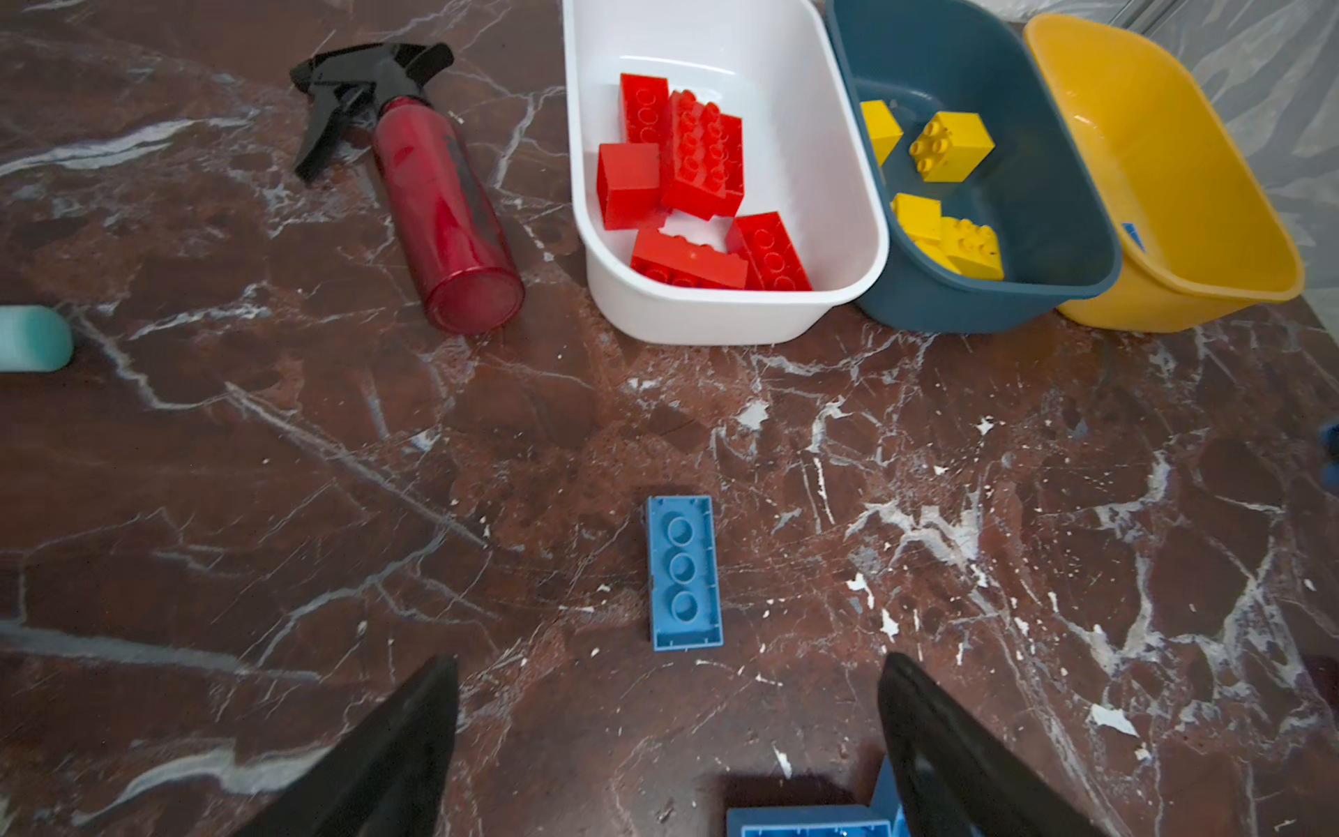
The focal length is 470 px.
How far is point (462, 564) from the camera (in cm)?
21.3
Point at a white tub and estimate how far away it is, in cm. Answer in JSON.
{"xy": [746, 54], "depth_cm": 34.3}
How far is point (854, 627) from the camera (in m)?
0.240
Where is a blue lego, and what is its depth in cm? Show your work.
Pixel: (681, 536)
Opposite edges: (650, 574), (716, 570)
Apparent span = sqrt((716 - 650)^2 + (574 - 570)^2) = 66 px
Physical span: about 3.2 cm
Distance from the camera = focal length * physical span / apparent span = 470 * 3.2 / 66 = 22.8 cm
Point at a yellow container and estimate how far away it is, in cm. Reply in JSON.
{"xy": [1215, 259], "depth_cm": 35.6}
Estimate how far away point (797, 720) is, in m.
0.219
